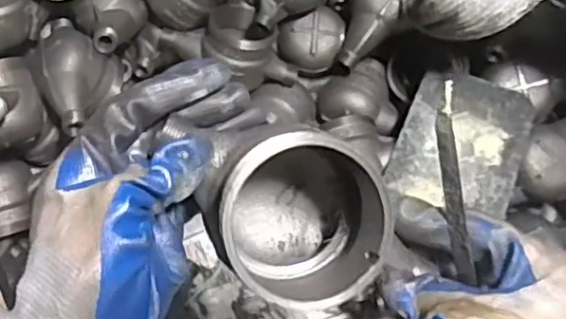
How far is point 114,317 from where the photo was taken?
27.8 cm

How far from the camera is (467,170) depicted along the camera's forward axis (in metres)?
0.701

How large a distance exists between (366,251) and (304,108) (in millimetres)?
459

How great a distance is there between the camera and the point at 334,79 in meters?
0.782

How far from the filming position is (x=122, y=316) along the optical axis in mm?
282

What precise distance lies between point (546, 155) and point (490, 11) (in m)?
0.213

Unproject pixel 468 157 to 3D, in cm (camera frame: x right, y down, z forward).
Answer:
(18.8, -0.4, 70.8)

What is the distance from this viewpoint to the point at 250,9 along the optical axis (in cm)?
73.9

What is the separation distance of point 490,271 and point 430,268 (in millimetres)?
32

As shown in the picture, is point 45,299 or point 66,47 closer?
point 45,299

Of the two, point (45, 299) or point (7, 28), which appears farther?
point (7, 28)

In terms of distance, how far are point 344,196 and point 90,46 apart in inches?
16.38

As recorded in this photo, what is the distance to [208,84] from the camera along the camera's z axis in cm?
32.1

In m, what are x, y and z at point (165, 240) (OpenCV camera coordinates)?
(-0.058, 0.040, 0.319)

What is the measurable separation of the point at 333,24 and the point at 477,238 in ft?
1.531

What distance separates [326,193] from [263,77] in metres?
0.405

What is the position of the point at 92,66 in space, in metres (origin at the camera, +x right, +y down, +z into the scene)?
(-0.200, -0.097, 0.661)

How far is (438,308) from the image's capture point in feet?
1.072

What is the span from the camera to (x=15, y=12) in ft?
2.040

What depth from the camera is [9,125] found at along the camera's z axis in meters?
0.606
